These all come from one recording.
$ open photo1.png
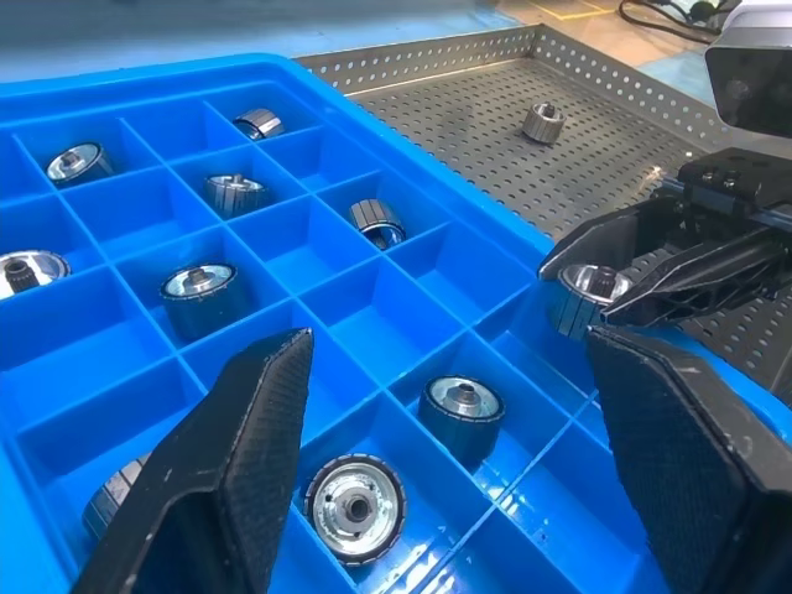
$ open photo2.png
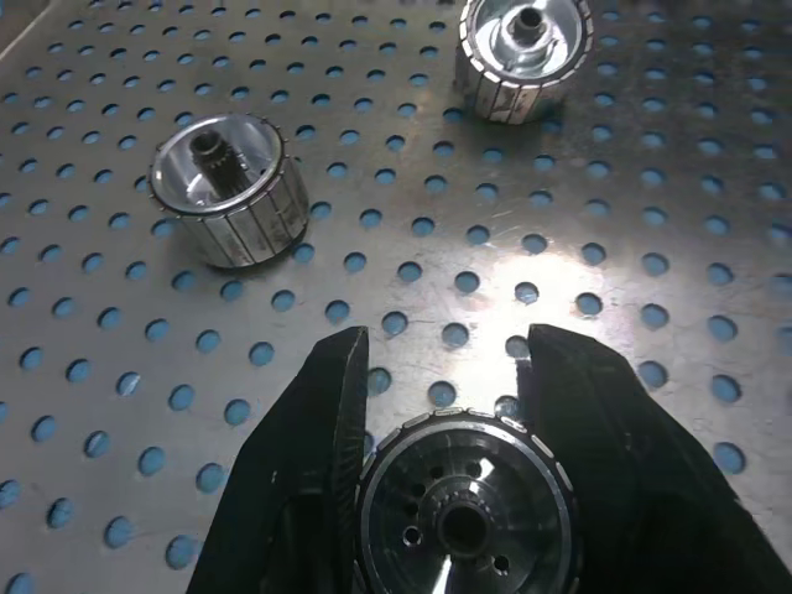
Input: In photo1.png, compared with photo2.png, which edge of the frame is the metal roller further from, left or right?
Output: Left
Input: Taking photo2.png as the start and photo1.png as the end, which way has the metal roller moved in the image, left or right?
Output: Right
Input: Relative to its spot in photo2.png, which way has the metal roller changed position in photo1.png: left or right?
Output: Right
